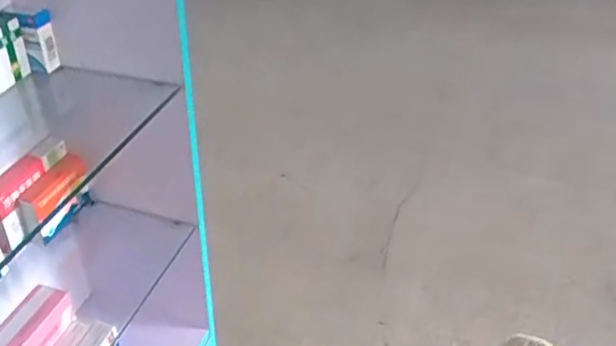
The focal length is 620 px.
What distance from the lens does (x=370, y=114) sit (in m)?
0.936

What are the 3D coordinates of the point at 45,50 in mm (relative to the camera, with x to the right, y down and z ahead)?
(-343, -161, 799)

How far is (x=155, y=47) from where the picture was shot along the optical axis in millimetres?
786

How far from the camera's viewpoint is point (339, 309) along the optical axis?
4.124 ft

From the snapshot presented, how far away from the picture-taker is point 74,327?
37.28 inches

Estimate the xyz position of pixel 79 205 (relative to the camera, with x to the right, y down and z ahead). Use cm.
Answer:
(-36.0, 5.1, 95.3)

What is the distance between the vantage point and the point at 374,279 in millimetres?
1242

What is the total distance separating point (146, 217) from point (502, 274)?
2.039 feet

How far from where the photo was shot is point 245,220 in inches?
46.95

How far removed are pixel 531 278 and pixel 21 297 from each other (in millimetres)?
833

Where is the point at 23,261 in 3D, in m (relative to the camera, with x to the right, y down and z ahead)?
(-0.421, 0.130, 0.883)

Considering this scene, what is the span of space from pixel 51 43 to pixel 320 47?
1.152ft

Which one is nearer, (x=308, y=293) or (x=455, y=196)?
(x=455, y=196)

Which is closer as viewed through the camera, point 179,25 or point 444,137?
point 179,25

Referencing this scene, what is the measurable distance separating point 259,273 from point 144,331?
0.907ft

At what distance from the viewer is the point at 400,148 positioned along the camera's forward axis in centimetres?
102.0

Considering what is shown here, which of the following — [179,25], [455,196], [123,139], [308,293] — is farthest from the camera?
[308,293]

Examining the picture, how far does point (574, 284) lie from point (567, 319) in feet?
0.506

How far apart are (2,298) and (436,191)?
73.8 cm

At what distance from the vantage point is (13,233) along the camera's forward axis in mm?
840

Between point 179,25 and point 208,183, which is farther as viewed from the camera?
point 208,183

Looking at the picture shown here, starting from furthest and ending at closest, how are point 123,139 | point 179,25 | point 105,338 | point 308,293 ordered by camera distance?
1. point 308,293
2. point 105,338
3. point 123,139
4. point 179,25

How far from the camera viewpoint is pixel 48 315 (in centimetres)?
92.4
